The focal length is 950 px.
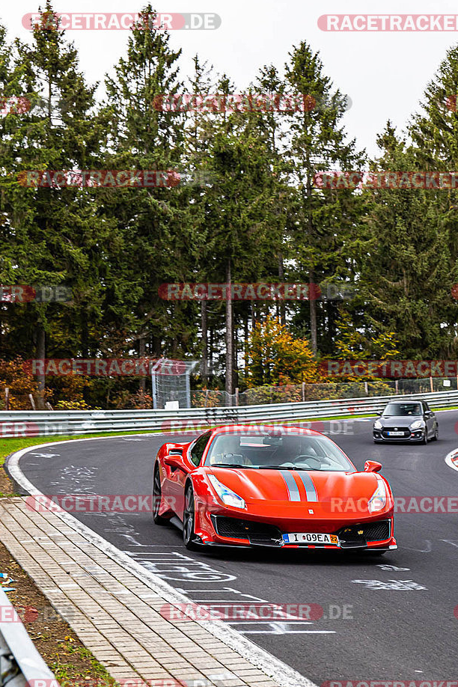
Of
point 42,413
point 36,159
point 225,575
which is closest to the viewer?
point 225,575

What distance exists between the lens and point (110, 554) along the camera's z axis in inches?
375

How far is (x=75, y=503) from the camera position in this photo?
13355 mm

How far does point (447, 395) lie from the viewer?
149 feet

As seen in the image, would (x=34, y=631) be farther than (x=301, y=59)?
No

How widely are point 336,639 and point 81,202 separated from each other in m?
44.5

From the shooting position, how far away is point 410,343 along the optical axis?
5699 centimetres

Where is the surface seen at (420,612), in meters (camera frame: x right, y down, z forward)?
(1.49, 2.08, 7.38)

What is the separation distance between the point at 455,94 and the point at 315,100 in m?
9.95

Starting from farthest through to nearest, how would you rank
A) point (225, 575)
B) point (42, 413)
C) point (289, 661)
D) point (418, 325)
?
point (418, 325), point (42, 413), point (225, 575), point (289, 661)

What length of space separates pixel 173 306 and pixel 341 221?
13.3 m

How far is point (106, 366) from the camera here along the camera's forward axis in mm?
51647

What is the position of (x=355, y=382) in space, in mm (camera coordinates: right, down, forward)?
(5896, 1823, 44022)

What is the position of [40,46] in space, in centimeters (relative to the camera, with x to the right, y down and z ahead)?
(-1005, -1582, 5016)

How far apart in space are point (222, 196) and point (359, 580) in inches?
1829

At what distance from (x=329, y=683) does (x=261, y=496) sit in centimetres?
389

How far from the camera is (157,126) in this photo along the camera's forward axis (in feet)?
176

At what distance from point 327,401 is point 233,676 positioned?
1351 inches

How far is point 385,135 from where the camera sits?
237 ft

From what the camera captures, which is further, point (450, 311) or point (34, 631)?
point (450, 311)

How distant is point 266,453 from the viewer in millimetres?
10357

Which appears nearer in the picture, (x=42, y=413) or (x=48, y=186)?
(x=42, y=413)

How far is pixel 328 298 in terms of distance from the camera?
61629mm
